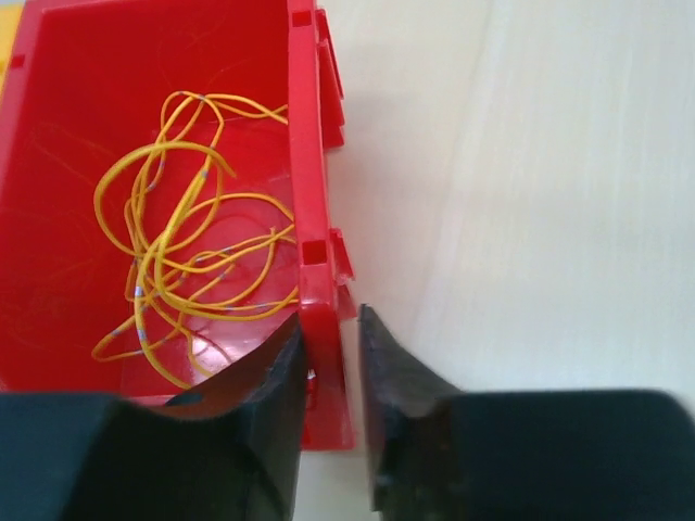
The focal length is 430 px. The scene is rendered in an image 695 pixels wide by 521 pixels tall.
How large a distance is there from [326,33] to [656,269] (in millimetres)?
171

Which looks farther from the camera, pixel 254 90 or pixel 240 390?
pixel 254 90

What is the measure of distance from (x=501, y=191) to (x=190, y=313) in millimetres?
156

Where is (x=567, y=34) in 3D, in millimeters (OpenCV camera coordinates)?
(118, -124, 230)

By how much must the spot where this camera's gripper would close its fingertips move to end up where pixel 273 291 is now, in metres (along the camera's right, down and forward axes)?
(-0.030, -0.006, 0.051)

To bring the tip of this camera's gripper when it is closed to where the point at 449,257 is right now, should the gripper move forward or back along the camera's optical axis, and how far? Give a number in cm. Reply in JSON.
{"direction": "forward", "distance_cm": 4.9}

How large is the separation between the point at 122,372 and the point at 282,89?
0.156 m

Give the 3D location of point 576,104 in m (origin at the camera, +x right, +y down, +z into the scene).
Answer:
(0.115, -0.080, 0.215)

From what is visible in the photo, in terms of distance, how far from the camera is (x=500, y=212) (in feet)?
0.661

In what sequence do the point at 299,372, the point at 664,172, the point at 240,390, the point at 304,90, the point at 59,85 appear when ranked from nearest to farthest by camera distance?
the point at 240,390, the point at 299,372, the point at 304,90, the point at 59,85, the point at 664,172

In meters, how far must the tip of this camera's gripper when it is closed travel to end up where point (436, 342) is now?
0.058

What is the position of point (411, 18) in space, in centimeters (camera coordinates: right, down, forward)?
(3.6, -14.3, 24.9)

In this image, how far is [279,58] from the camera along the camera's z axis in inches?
7.79

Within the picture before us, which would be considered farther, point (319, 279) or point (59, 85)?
point (59, 85)

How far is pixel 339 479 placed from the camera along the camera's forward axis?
173 millimetres

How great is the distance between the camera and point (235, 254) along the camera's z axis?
0.202 meters

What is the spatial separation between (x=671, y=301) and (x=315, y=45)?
17.7 cm

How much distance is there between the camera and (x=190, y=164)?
231mm

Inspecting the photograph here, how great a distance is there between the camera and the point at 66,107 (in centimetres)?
17.9

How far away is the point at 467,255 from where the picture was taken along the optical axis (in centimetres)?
19.7

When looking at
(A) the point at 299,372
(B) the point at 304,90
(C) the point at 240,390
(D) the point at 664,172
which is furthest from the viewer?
(D) the point at 664,172

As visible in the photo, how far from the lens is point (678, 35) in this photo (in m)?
0.220

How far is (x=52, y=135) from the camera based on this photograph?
0.562 feet

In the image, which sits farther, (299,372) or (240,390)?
(299,372)

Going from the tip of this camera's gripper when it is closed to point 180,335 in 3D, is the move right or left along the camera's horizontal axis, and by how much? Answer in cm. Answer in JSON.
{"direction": "left", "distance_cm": 7.3}

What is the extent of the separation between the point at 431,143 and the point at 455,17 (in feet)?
0.282

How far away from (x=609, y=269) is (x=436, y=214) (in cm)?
7.9
